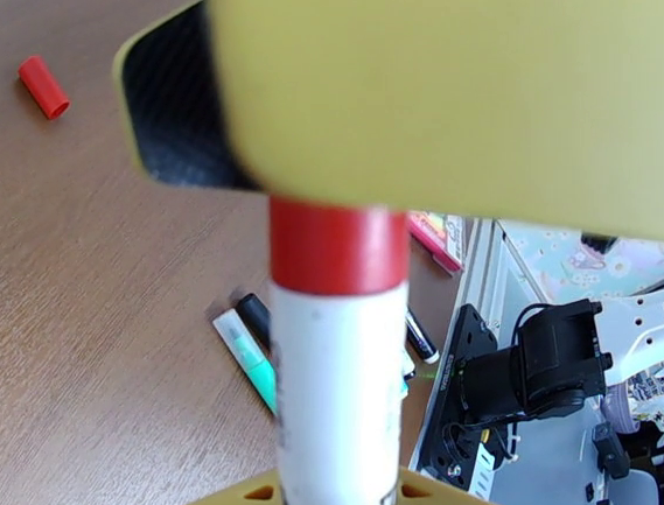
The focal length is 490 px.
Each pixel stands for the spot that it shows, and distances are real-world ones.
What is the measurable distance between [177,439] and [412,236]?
1.036ft

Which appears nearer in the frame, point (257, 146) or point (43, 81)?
point (257, 146)

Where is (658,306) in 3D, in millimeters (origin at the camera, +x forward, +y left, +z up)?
(339, -271, -47)

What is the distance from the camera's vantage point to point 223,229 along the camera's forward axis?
0.31m

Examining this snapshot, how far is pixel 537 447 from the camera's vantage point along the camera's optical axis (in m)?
0.53

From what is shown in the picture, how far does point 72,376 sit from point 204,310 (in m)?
0.09

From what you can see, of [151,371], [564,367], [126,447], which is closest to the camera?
[126,447]

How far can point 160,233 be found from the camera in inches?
10.74

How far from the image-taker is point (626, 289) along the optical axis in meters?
0.66

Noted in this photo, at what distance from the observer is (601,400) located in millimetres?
780

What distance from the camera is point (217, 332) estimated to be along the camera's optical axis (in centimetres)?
27.9

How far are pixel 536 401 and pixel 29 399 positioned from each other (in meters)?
0.35

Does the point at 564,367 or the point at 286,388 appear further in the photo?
the point at 564,367

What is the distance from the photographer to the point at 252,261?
1.044ft

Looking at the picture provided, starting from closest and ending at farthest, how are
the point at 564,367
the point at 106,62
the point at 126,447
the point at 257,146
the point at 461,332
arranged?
the point at 257,146 < the point at 126,447 < the point at 106,62 < the point at 564,367 < the point at 461,332

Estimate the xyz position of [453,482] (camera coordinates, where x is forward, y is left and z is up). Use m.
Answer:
(0.376, -0.102, -0.196)

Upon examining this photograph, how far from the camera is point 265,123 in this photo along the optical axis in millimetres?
42

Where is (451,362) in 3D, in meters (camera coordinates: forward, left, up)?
(0.443, -0.110, -0.103)

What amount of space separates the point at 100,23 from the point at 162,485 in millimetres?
292

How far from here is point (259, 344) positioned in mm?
291

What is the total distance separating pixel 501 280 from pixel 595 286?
0.20 metres

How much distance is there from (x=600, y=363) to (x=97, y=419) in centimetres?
34.7

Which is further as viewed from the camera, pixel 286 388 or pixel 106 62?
pixel 106 62
